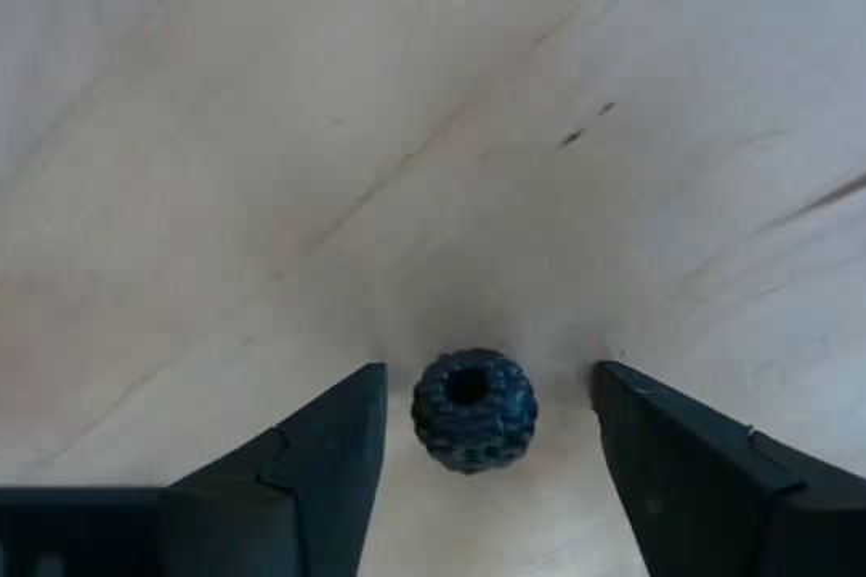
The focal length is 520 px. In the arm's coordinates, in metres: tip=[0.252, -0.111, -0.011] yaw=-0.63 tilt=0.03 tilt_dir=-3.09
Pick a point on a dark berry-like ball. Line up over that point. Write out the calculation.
Dark berry-like ball: pixel (473, 412)
Spot straight below the gripper: (479, 384)
Offset right in the picture ≈ -0.002 m
Offset up in the picture ≈ 0.003 m
Picture right, in the arm's axes = (cos(yaw), sin(yaw)) = (cos(-0.63), sin(-0.63)) = (0.808, -0.589)
Picture up, in the arm's axes = (-sin(yaw), cos(yaw)) = (0.589, 0.808)
Move = offset right × picture right + offset up × picture up = -0.002 × (0.808, -0.589) + 0.003 × (0.589, 0.808) = (0.000, 0.004) m
Target = tip + move = (0.252, -0.111) + (0.000, 0.004) = (0.252, -0.107) m
Distance to move = √(0.000² + 0.004²) = 0.004 m
Lined up to begin with (within 0.02 m)? 0.004 < 0.02, so yes
